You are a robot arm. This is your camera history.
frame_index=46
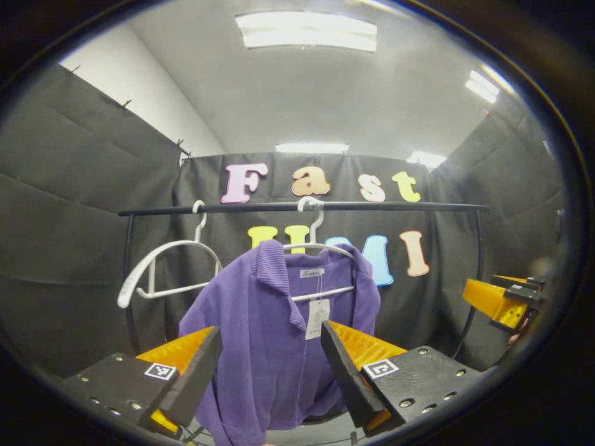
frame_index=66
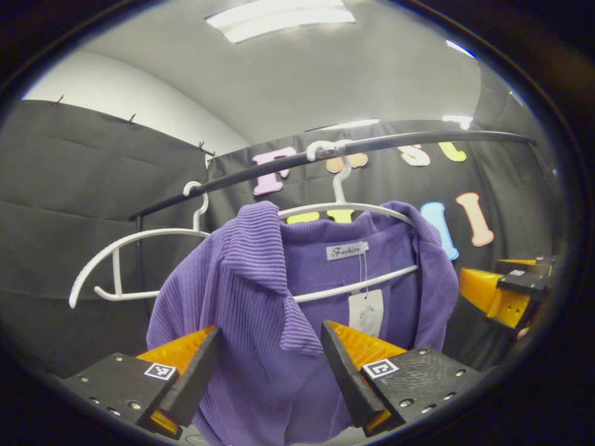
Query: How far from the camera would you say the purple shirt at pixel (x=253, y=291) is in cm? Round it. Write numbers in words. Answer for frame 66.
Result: Twelve centimetres
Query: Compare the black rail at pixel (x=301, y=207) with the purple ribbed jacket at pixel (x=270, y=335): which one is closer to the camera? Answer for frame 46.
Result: The purple ribbed jacket
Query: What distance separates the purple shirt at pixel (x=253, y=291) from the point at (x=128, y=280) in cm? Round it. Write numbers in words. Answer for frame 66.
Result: Eighty-seven centimetres
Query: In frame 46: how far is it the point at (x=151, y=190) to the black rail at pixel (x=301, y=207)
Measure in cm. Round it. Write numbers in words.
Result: One hundred four centimetres
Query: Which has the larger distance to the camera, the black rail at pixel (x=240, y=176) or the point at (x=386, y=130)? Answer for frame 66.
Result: The point at (x=386, y=130)
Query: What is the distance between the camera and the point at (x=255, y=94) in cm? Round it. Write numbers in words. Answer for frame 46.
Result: One hundred seventy-six centimetres
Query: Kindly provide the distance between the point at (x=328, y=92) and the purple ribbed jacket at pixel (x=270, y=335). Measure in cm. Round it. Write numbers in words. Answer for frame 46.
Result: Two hundred forty-three centimetres
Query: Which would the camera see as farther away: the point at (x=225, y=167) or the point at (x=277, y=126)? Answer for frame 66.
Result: The point at (x=277, y=126)
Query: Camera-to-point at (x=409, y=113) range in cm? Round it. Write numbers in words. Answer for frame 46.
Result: One hundred ninety-four centimetres
